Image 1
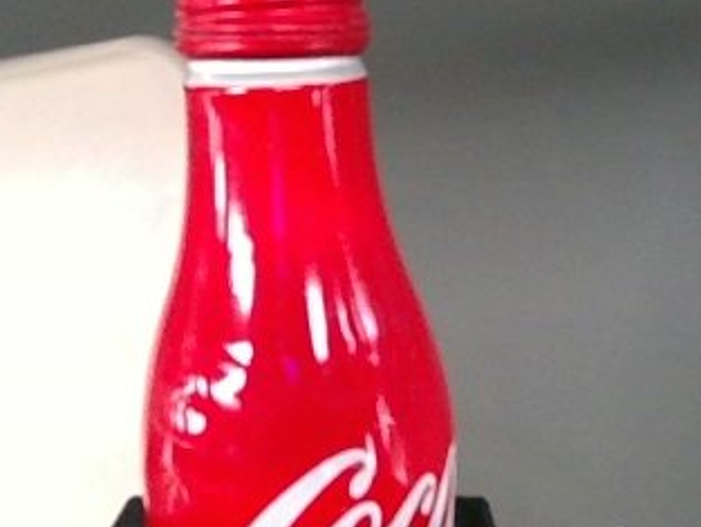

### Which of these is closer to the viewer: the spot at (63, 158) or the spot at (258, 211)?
spot at (258, 211)

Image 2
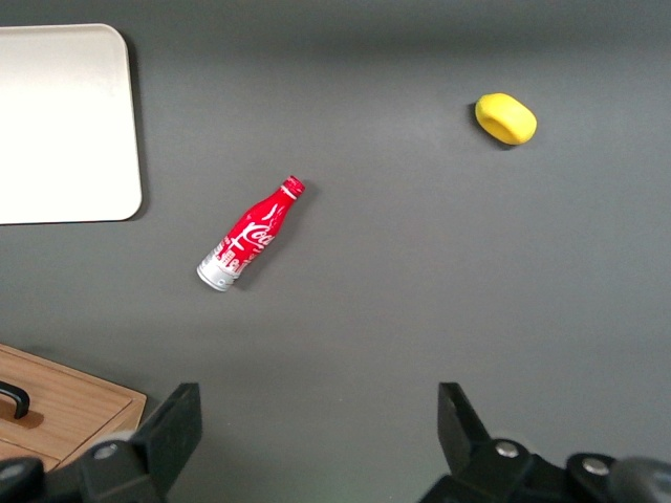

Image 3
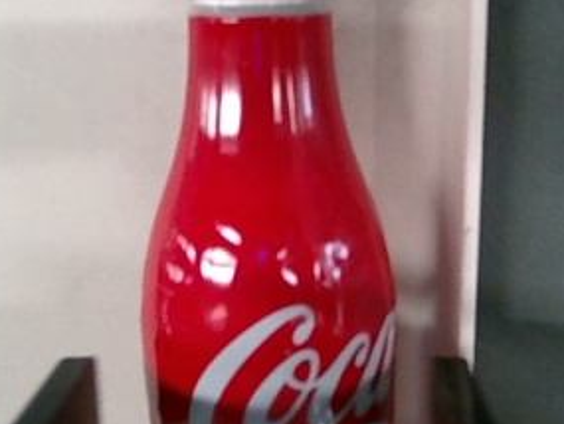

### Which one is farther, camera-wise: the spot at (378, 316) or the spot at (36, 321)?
spot at (36, 321)

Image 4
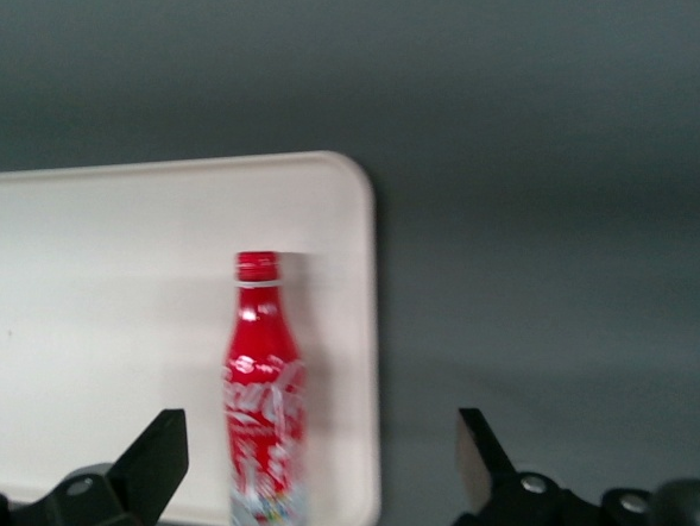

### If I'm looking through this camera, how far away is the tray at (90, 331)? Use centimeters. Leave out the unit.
36.4

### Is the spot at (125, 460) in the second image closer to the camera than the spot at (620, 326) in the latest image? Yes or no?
Yes.

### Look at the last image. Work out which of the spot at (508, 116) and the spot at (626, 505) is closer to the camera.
spot at (626, 505)

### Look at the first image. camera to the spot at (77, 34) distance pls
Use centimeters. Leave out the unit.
41.6

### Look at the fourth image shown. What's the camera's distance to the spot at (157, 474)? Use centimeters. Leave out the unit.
11.8

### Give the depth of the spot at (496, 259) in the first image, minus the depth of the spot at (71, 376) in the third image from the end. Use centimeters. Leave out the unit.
-18.6

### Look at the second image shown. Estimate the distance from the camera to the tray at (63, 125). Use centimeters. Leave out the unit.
57.8

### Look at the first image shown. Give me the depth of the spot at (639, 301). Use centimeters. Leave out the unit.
40.0

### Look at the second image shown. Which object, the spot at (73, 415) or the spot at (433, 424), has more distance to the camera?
spot at (433, 424)

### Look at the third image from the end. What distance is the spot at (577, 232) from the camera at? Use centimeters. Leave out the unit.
58.6

